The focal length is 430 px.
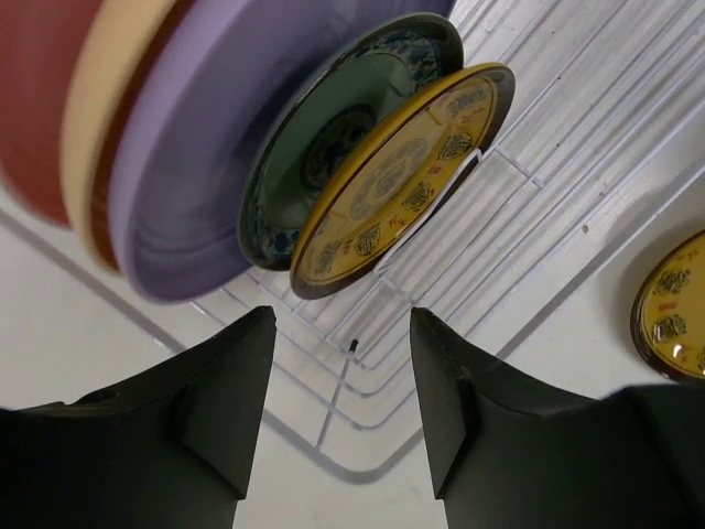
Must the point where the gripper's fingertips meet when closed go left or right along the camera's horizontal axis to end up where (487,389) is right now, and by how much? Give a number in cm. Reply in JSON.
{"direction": "right", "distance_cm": 3.0}

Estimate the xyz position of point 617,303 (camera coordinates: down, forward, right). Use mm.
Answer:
(23, 302, 185)

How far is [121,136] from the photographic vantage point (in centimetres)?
10.8

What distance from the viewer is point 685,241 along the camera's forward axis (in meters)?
0.280

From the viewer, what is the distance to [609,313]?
304 mm

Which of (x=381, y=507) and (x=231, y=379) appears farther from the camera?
(x=381, y=507)

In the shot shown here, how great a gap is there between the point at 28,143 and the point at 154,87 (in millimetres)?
63

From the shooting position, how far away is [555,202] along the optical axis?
28.8 centimetres

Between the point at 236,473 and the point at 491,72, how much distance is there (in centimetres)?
17.2

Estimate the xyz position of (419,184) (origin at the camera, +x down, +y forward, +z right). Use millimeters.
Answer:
(-54, 268, 40)

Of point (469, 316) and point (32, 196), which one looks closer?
point (32, 196)

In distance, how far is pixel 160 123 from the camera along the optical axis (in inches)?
4.10

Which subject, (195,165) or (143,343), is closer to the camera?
(195,165)

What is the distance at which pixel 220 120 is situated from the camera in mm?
132

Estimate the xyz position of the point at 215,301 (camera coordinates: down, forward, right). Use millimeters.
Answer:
(24, 335, -109)

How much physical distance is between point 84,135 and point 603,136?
0.286 metres

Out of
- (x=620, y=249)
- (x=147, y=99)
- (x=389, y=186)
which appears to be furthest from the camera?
(x=620, y=249)

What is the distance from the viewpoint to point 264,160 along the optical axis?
0.551ft

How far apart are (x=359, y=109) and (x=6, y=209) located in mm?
304

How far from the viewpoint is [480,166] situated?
0.942 feet

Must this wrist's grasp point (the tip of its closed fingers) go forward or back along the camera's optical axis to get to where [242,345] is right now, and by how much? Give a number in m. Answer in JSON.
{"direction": "back", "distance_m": 0.037}

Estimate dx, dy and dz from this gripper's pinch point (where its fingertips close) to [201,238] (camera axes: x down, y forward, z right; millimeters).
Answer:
(-30, 33, -60)

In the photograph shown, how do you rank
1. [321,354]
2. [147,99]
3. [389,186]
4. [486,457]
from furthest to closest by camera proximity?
[321,354] > [389,186] > [147,99] > [486,457]

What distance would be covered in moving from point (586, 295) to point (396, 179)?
0.170 metres

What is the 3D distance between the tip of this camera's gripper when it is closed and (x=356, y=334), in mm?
183

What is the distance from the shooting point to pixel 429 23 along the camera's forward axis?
0.582 feet

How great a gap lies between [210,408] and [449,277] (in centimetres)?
24.3
